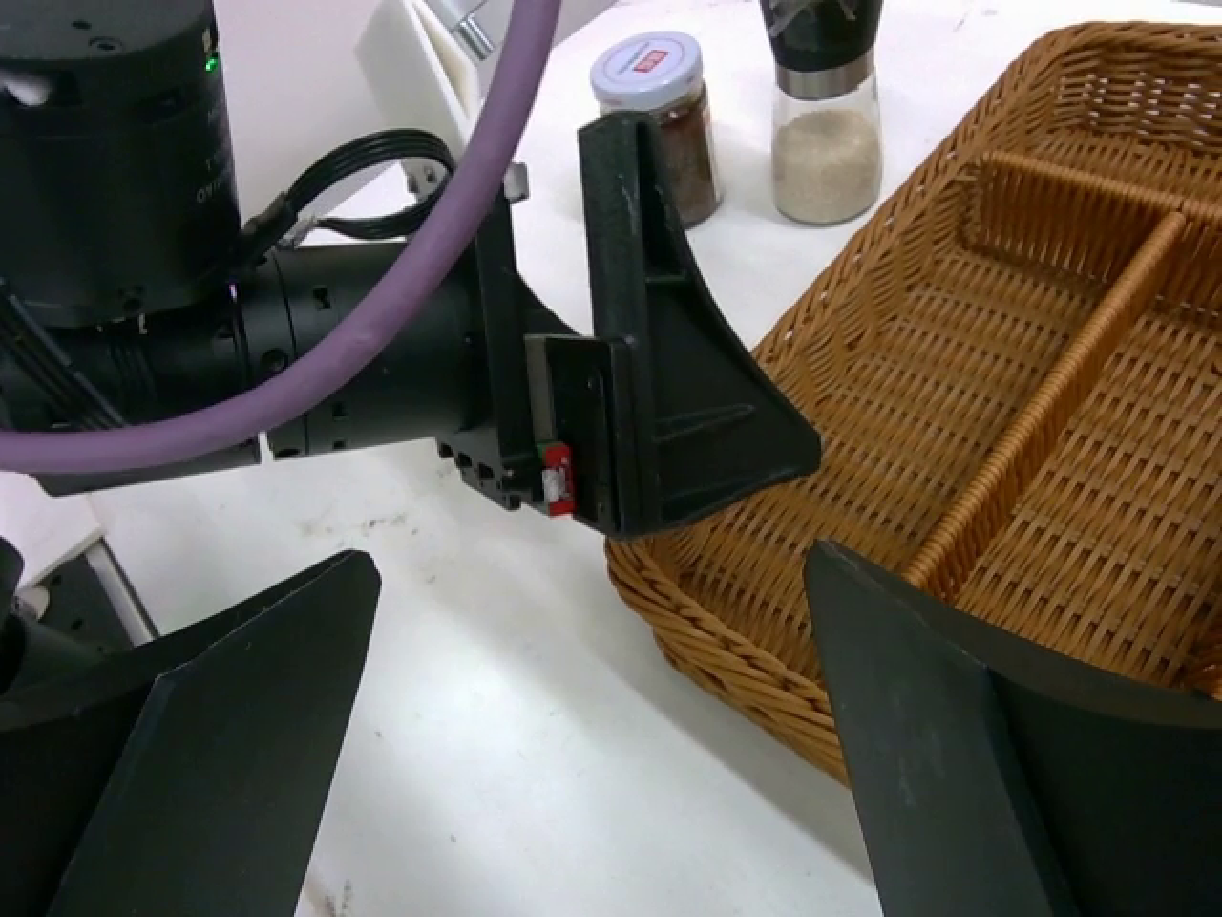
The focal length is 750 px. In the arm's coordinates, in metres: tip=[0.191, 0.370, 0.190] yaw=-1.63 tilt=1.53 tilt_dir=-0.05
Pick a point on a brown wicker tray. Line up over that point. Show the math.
Brown wicker tray: at (1003, 358)
Spot straight below the gripper: (711, 785)
Offset right in the image ≈ 0.154 m
Offset up in the image ≈ 0.173 m
Image right, in the arm's axes = (cos(yaw), sin(yaw)) = (cos(-1.63), sin(-1.63)) = (-0.059, -0.998)
Image up, in the arm's axes = (-sin(yaw), cos(yaw)) = (0.998, -0.059)
Move = offset right × image right + offset up × image up = 0.154 × (-0.059, -0.998) + 0.173 × (0.998, -0.059) = (0.164, -0.164) m
Goal = tip + move = (0.191, 0.370) + (0.164, -0.164) = (0.355, 0.206) m
Length of the move = √(0.164² + (-0.164)²) = 0.232 m
Lined up to begin with (within 0.02 m)? 0.232 ≥ 0.02, so no
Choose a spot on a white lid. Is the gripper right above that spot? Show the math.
White lid: at (646, 71)
Spot straight below the gripper: (711, 785)
Offset right in the image ≈ 0.010 m, after correcting for the viewing angle (in raw pixels, the point is left of the landing spot)
Offset up in the image ≈ 0.333 m
Image right, in the arm's axes = (cos(yaw), sin(yaw)) = (cos(-1.63), sin(-1.63)) = (-0.059, -0.998)
Image up, in the arm's axes = (-sin(yaw), cos(yaw)) = (0.998, -0.059)
Move = offset right × image right + offset up × image up = 0.010 × (-0.059, -0.998) + 0.333 × (0.998, -0.059) = (0.332, -0.030) m
Goal = tip + move = (0.191, 0.370) + (0.332, -0.030) = (0.523, 0.340) m
Length of the move = √(0.332² + (-0.030)²) = 0.333 m
Lined up (within 0.02 m)? 0.333 ≥ 0.02, so no
